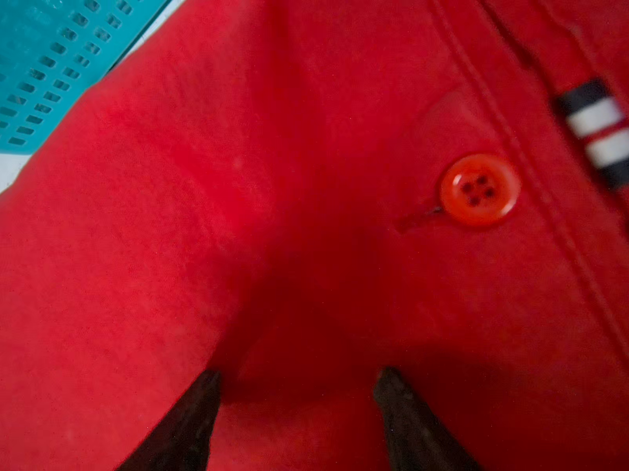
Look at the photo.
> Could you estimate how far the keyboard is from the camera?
I can't spot any keyboard.
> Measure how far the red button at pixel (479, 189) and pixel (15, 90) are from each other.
0.246 m
